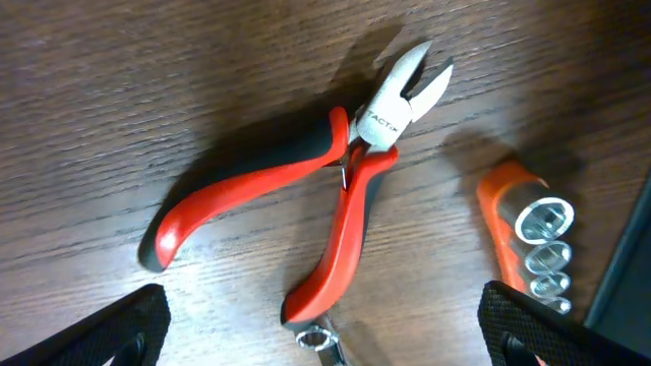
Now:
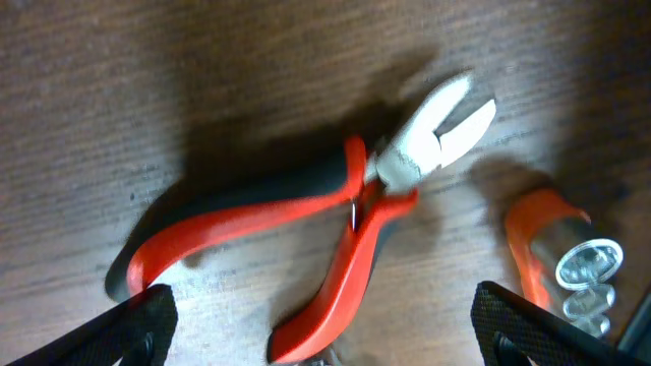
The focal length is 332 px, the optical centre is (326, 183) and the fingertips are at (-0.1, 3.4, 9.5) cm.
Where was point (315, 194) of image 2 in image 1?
[308, 158]
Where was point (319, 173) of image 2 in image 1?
[310, 139]
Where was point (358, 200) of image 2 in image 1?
[347, 166]
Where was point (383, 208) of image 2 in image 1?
[368, 165]
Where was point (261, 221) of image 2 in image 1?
[264, 185]
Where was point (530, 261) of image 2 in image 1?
[499, 226]
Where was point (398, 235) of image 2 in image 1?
[383, 202]
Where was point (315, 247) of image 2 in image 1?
[311, 215]
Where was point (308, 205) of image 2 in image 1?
[302, 168]
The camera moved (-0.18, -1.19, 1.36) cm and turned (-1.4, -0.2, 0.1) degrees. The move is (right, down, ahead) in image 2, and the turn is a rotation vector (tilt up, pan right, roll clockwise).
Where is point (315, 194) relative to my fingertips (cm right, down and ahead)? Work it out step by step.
In image 1: (308, 158)
Lens distortion: small
Without the rotation = (308, 158) rotated by (1.4, 0.2, -0.1) degrees = (309, 150)
Disparity in y = 150 - 194 = -44 px
Pixels from centre = 150 - 183 = -33 px
Depth = (focal length × move down - pixels from centre × move ahead) / disparity = (332 × (-1.19) - (-33) × 1.36) / (-44) = (-395.08 - (-44.88)) / (-44) = -350.2 / (-44) = 8.0 cm
Right of the camera = (x - centre x) × depth / focal length = (315 - 326) × 8.0 / 332 = -0.3 cm
Down from the camera = (y - centre y) × depth / focal length = (194 - 183) × 8.0 / 332 = 0.3 cm
Offset = (right, down, depth) - fingertips = (-0.3, 0.3, 8.0) - (-0.1, 3.4, 9.5) = (-0.2, -3.1, -1.5) cm
Between the fingers? no
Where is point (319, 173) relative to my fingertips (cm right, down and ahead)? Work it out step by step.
In image 1: (310, 139)
Lens distortion: small
Without the rotation = (310, 139) rotated by (1.4, 0.2, -0.1) degrees = (311, 131)
Disparity in y = 131 - 173 = -42 px
Pixels from centre = 131 - 183 = -52 px
Depth = (focal length × move down - pixels from centre × move ahead) / disparity = (332 × (-1.19) - (-52) × 1.36) / (-42) = (-395.08 - (-70.72)) / (-42) = -324.36 / (-42) = 7.7 cm
Right of the camera = (x - centre x) × depth / focal length = (319 - 326) × 7.7 / 332 = -0.2 cm
Down from the camera = (y - centre y) × depth / focal length = (173 - 183) × 7.7 / 332 = -0.2 cm
Offset = (right, down, depth) - fingertips = (-0.2, -0.2, 7.7) - (-0.1, 3.4, 9.5) = (-0.1, -3.6, -1.8) cm
Between the fingers? no
